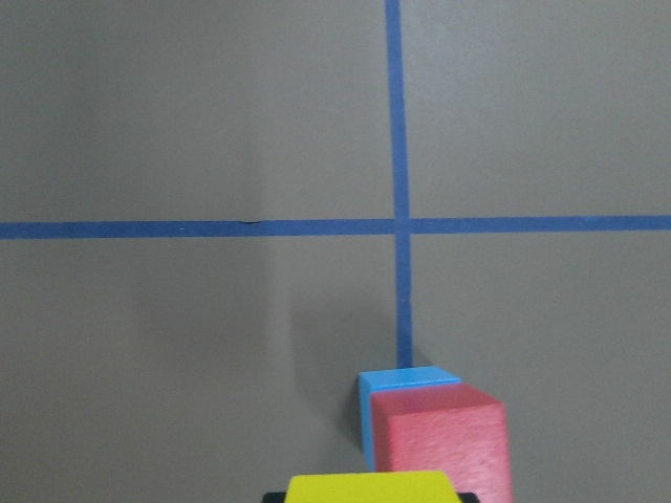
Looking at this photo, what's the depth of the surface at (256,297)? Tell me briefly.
30.0 centimetres, roughly.
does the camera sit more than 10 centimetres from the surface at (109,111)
yep
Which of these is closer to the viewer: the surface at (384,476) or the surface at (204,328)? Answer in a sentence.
The nearer one is the surface at (384,476).
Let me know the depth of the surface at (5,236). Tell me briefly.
Close to 29.0 centimetres.
